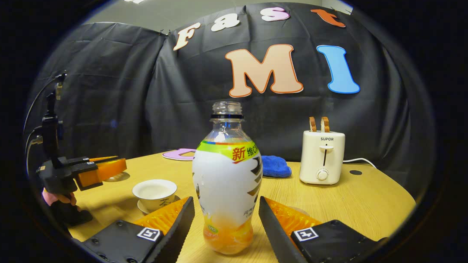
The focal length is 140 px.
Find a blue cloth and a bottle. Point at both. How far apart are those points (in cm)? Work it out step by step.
Blue cloth: pixel (274, 163), depth ≈ 51.6 cm
Bottle: pixel (226, 169), depth ≈ 11.0 cm
Difference in the image plane ≈ 19.4 cm
Depth difference = 51.6 - 11.0 = 40.6 cm
Straight-line distance = sqrt(difference in the image plane^2 + depth difference^2) = sqrt(19.4^2 + 40.6^2) = 45.0 cm
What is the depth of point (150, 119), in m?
1.112
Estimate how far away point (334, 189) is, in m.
0.302
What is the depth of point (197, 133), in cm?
91.0
